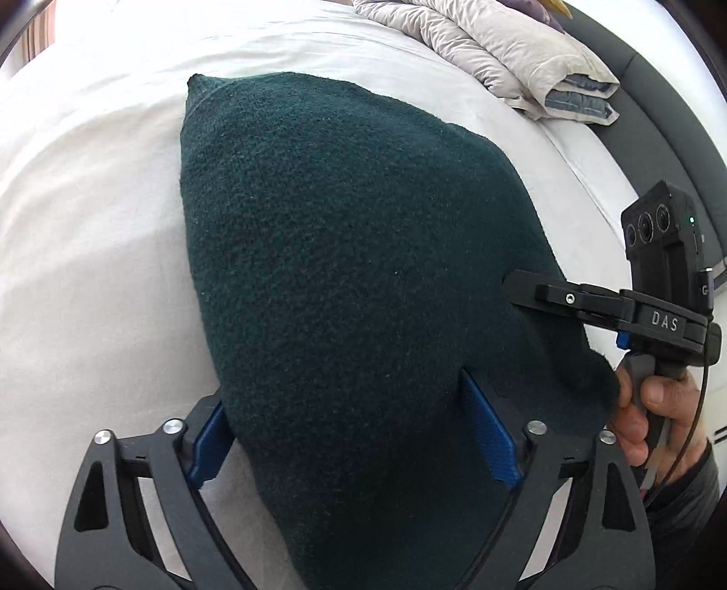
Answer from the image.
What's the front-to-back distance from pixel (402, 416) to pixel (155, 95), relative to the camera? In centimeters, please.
Approximately 5.4 cm.
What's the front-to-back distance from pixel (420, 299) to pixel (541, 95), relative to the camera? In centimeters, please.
Approximately 44.0 cm.
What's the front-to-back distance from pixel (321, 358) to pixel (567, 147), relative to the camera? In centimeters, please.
Approximately 41.2 cm.
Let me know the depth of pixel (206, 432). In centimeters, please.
Approximately 6.3 cm.
